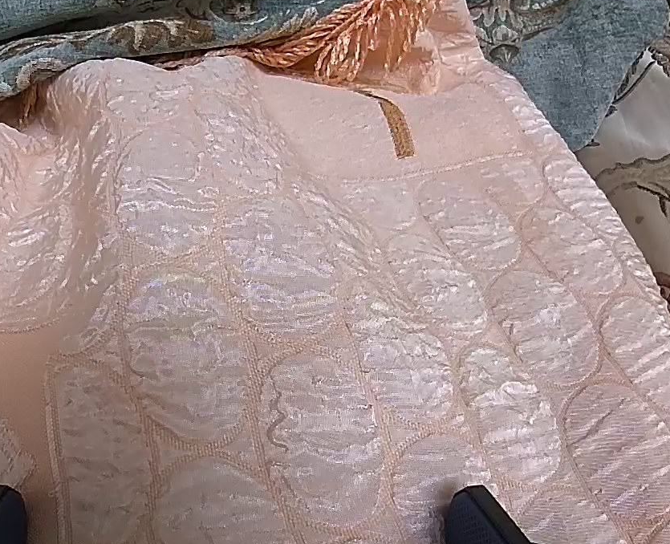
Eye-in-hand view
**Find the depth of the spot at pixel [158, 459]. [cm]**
Depth: 9.7 cm.

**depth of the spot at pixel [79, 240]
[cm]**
I'd estimate 13.1 cm.

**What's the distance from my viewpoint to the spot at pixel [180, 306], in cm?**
Its depth is about 11.6 cm.

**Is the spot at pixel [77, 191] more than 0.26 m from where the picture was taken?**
no

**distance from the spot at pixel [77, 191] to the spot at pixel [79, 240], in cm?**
Approximately 2.4 cm.

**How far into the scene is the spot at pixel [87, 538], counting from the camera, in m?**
The spot at pixel [87, 538] sits about 0.082 m away.

